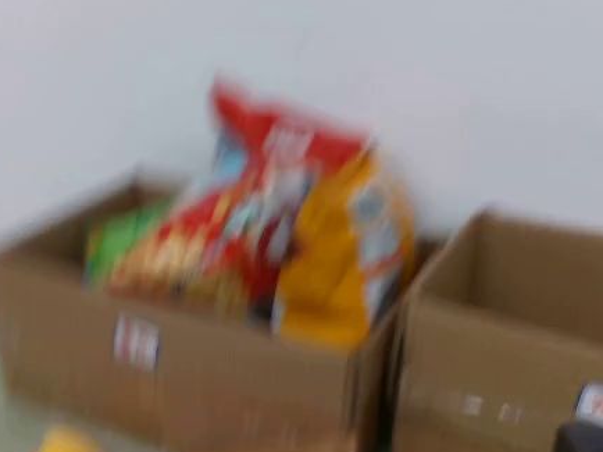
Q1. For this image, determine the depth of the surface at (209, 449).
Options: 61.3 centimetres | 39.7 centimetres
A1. 61.3 centimetres

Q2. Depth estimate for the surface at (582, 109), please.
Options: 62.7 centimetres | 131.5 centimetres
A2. 62.7 centimetres

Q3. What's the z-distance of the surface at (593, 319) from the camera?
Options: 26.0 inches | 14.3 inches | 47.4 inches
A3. 26.0 inches

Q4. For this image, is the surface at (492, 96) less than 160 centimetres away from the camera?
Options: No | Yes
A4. Yes

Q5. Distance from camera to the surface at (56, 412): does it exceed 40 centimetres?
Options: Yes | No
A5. Yes

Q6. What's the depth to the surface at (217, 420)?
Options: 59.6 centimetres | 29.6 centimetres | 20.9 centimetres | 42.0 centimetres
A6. 59.6 centimetres

